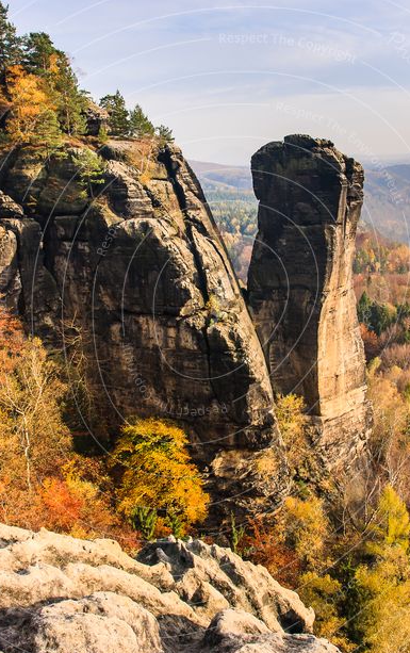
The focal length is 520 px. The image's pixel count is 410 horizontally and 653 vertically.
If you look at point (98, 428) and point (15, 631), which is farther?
point (98, 428)

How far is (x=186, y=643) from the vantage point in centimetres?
1375

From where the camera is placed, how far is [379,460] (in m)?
48.5

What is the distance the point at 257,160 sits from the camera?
40402 millimetres

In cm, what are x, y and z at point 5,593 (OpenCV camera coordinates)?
(-474, 637, 1256)

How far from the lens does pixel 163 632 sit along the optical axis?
1424cm

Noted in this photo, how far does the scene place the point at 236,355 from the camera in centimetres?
3344

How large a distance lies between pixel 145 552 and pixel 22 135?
27.2 m

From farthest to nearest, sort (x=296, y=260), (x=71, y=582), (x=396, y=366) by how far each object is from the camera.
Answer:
(x=396, y=366) → (x=296, y=260) → (x=71, y=582)

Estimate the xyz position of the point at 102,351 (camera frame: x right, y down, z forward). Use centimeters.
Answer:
(-691, 166, 3568)

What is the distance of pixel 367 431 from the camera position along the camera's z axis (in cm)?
4626

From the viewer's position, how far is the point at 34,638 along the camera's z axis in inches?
431

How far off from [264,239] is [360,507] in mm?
22840

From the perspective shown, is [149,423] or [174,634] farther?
[149,423]

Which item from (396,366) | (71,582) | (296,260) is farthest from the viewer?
(396,366)

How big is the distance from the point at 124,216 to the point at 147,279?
4.31 metres

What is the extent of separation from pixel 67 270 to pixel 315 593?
2591cm

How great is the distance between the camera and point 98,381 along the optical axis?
36143mm

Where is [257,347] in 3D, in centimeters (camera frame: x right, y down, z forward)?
(377, 153, 3751)

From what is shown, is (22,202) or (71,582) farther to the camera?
(22,202)

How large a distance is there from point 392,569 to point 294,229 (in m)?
24.4

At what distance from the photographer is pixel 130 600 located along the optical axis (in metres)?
14.1

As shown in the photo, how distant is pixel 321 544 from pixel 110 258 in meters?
23.9
